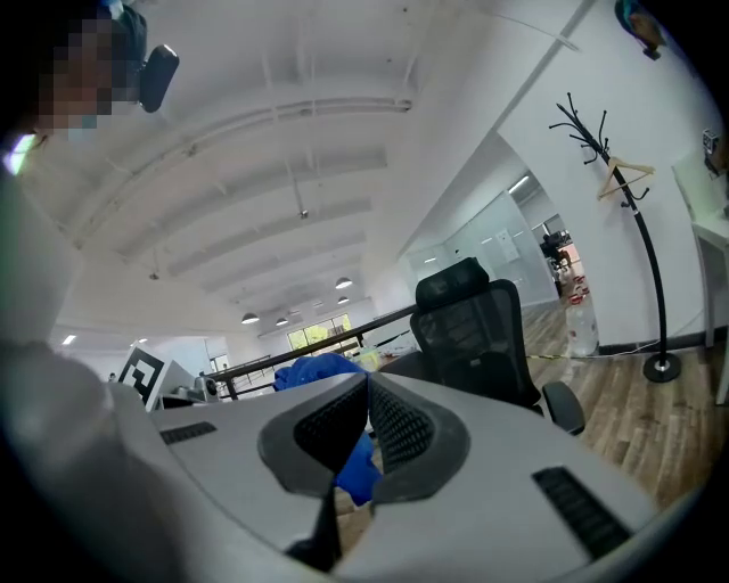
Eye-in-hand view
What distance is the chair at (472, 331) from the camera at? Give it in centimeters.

About 69.5 cm

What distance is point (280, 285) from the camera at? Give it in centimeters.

About 560.2 cm

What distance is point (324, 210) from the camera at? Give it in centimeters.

About 358.6 cm

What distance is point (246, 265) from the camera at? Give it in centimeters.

About 415.7 cm

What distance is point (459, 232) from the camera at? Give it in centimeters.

About 413.1 cm

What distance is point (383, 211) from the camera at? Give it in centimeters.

About 368.7 cm

